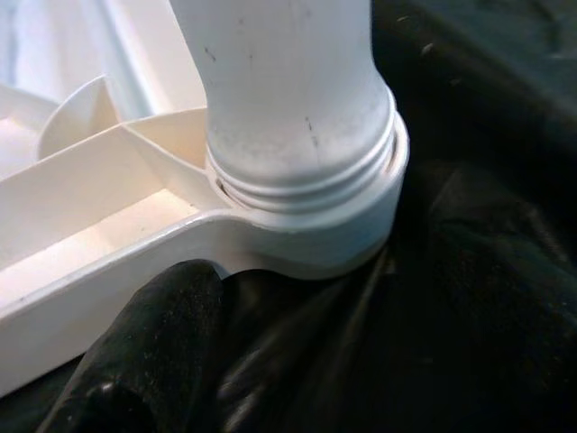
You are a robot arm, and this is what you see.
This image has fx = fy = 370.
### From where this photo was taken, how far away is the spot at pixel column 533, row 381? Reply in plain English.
Its depth is about 2.5in.

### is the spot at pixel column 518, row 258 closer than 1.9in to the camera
nope

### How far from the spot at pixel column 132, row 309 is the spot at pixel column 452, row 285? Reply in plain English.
Estimated: 2.8in.

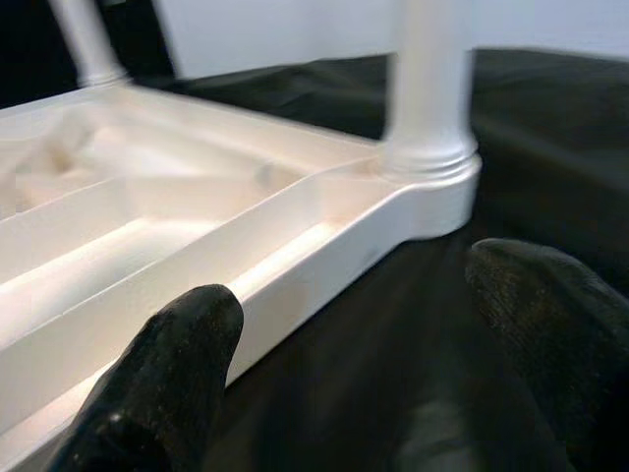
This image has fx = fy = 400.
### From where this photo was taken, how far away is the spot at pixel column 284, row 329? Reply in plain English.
Its depth is about 6.3in.

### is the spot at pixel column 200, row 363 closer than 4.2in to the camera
yep

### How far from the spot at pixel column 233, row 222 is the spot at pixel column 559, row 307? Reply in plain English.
Estimated: 5.4in.

